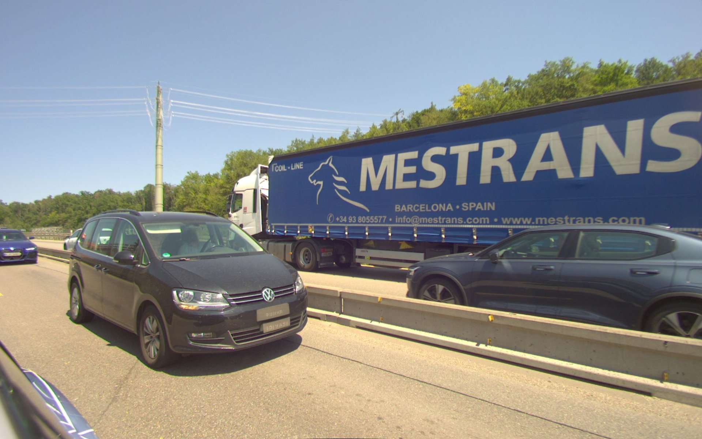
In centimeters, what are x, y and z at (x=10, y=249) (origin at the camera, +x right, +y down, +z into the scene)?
(-1423, 130, 1551)

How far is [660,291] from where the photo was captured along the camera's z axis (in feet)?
12.3

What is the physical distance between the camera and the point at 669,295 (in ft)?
12.1

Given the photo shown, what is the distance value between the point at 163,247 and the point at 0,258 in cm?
1493

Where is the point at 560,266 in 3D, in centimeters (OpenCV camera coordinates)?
(261, 57, 444)

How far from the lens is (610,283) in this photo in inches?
158

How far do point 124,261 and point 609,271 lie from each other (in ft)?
19.3

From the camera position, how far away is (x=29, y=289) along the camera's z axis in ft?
29.5

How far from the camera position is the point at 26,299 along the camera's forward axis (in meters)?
7.81

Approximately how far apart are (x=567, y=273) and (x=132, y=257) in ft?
17.3

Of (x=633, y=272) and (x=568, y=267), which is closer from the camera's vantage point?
(x=633, y=272)

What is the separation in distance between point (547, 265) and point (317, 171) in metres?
8.33

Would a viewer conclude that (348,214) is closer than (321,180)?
Yes

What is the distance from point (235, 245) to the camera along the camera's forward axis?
5.70 metres

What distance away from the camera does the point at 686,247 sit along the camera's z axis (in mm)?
3948

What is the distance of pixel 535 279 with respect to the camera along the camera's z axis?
4464mm

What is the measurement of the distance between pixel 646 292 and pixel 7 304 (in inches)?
409

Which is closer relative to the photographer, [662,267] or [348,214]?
[662,267]

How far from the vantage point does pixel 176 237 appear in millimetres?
6072

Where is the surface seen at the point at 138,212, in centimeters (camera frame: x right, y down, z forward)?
(-355, -10, 625)

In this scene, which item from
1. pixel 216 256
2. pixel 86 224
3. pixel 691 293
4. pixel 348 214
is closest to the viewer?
pixel 691 293

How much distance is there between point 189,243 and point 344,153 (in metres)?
6.01

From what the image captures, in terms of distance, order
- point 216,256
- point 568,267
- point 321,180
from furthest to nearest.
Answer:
point 321,180
point 216,256
point 568,267
